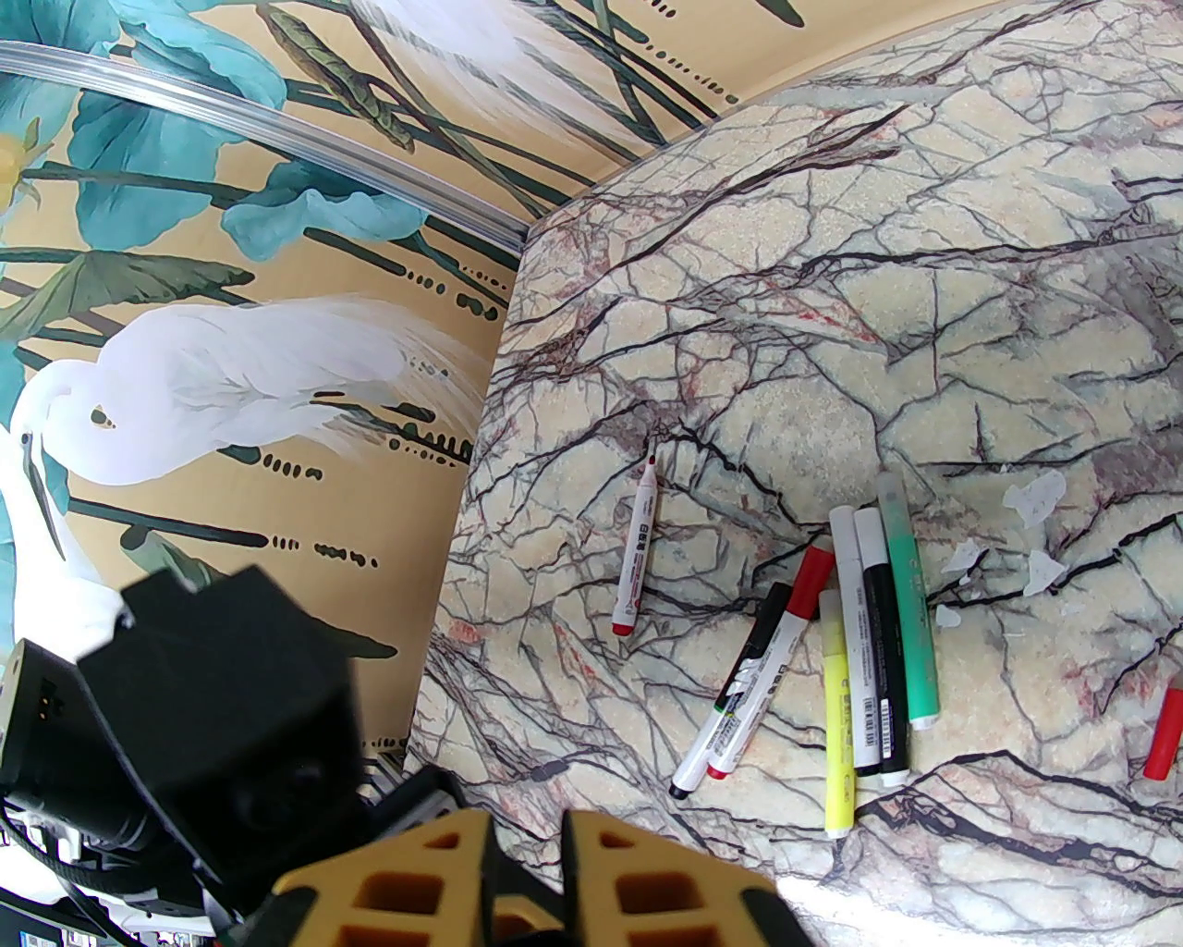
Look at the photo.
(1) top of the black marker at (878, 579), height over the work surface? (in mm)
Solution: 15
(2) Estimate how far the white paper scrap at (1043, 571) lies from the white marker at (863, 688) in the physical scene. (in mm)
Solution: 108
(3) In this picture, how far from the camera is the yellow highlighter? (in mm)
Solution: 250
